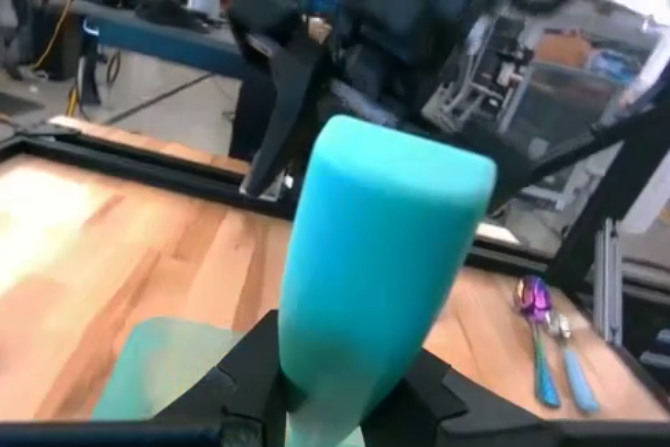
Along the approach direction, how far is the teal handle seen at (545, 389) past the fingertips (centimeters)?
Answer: Roughly 22.6 centimeters.
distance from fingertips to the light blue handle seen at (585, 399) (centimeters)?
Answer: Something like 39.1 centimeters.
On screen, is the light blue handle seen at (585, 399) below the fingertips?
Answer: Yes.
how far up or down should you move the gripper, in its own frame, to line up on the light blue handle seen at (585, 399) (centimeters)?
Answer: Move 19.7 centimeters down.
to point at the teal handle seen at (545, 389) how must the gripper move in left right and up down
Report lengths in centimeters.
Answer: It needs 22.2 centimeters right and 19.0 centimeters down.
